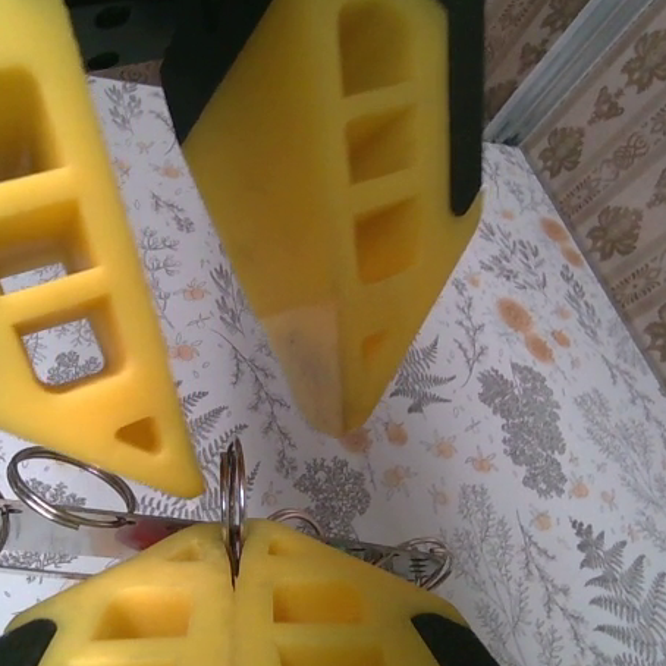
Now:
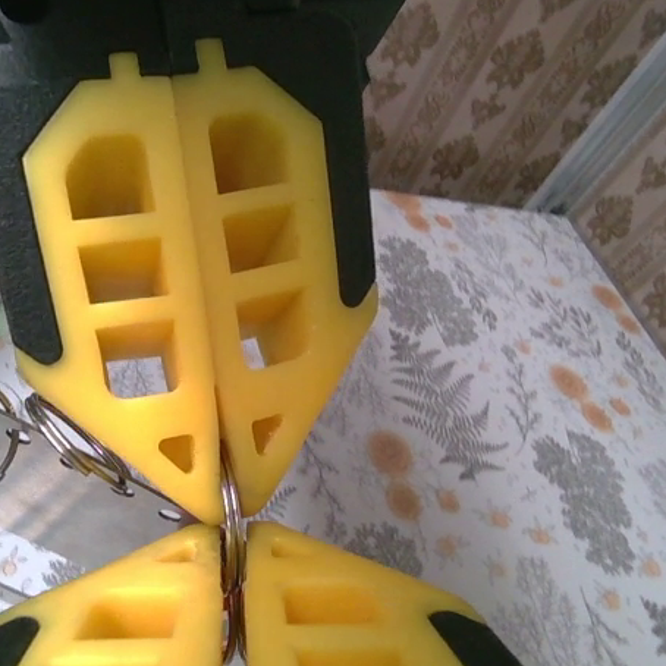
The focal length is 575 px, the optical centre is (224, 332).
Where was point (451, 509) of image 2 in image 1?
[399, 442]
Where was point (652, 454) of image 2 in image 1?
[587, 383]
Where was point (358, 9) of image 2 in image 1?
moved
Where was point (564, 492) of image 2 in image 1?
[505, 421]
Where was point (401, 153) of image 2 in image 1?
hidden
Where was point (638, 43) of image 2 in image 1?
out of view
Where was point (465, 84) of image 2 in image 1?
hidden
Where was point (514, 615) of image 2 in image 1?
[455, 539]
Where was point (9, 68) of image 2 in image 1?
moved
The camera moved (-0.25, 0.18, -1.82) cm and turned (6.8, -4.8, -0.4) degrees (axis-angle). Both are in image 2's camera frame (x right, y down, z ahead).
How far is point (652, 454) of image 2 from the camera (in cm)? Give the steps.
In image 1: (587, 383)
Lens distortion: too large to triangulate
Depth ≈ 53.5 cm
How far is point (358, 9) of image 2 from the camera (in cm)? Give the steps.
In image 1: it moved, so can't triangulate
Depth ≈ 10.2 cm
